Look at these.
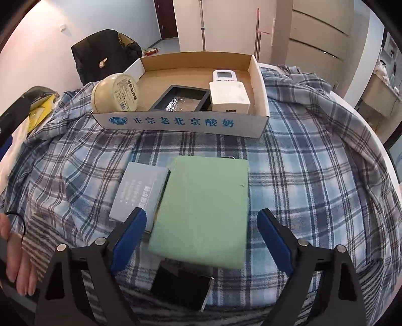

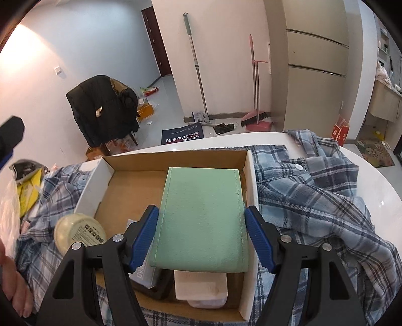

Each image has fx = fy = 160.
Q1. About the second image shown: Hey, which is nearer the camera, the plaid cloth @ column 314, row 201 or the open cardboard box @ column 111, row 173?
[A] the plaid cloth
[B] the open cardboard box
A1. A

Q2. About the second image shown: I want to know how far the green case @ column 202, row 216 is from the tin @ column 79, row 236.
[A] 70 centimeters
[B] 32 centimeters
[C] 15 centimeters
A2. C

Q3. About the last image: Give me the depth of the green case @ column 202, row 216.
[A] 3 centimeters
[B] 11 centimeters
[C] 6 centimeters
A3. B

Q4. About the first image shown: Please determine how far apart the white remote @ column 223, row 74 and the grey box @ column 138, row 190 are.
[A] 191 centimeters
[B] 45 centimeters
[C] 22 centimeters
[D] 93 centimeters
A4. C

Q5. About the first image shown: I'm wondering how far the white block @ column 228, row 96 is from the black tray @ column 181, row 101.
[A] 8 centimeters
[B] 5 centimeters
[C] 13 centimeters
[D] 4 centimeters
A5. A

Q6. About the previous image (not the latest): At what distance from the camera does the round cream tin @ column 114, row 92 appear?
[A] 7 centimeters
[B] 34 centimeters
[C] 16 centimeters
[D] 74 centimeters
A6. C

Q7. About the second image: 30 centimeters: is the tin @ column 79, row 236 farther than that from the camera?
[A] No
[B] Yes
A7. A

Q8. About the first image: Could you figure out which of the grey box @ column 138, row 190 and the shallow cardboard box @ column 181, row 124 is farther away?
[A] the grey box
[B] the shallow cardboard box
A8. B

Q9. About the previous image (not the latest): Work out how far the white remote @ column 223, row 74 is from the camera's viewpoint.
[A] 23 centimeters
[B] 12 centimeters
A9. A

